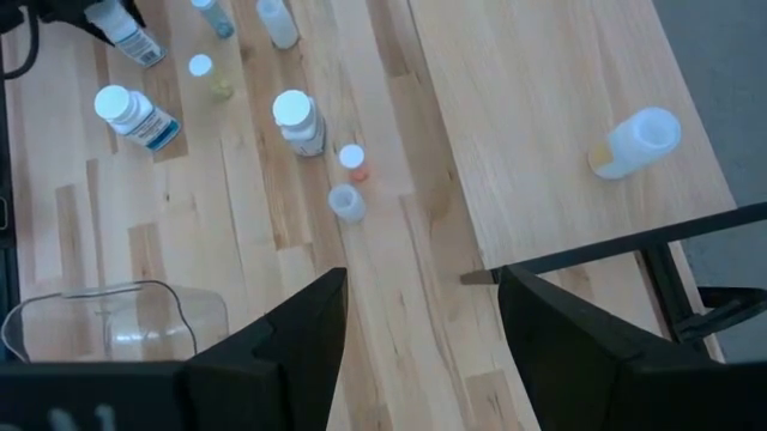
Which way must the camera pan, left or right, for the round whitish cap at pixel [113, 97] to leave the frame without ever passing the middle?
Right

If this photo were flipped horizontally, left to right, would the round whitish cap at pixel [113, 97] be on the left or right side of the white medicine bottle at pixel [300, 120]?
Right

